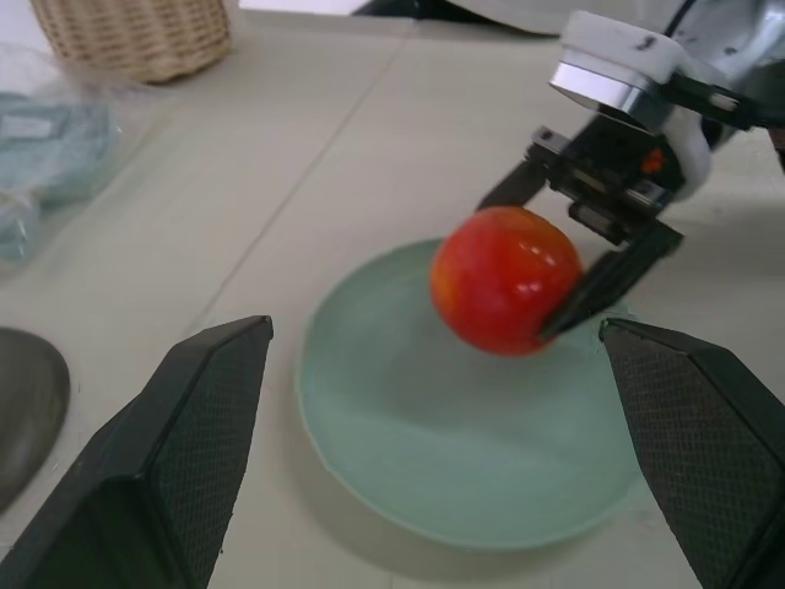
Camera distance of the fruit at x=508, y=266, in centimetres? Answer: roughly 21.1 cm
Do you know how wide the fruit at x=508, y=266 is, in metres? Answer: roughly 0.059 m
